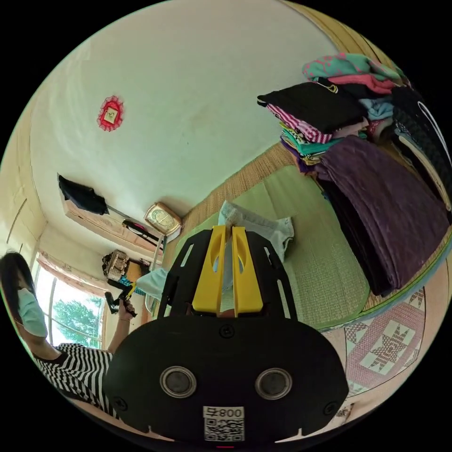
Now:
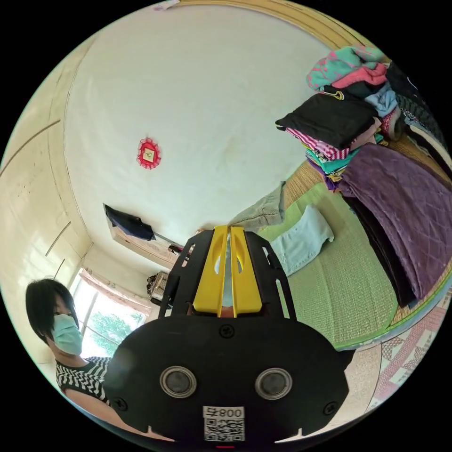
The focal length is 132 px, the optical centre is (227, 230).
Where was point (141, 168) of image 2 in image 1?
[100, 130]
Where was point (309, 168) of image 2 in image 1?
[281, 150]
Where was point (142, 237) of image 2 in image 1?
[95, 211]
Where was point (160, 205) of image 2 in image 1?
[115, 174]
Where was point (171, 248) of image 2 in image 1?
[126, 224]
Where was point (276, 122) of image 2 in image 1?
[258, 97]
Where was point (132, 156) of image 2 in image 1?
[93, 116]
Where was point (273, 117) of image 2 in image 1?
[255, 93]
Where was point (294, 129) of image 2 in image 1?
[276, 106]
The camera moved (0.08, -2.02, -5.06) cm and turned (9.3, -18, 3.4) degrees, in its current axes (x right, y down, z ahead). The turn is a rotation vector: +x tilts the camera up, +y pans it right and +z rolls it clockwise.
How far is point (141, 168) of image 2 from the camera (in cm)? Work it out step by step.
Match in image 1: (100, 130)
Lens distortion: too large to triangulate
Depth ≈ 85.2 cm
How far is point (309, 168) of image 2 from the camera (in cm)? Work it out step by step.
Match in image 1: (281, 150)
Lens distortion: too large to triangulate
Depth ≈ 61.0 cm
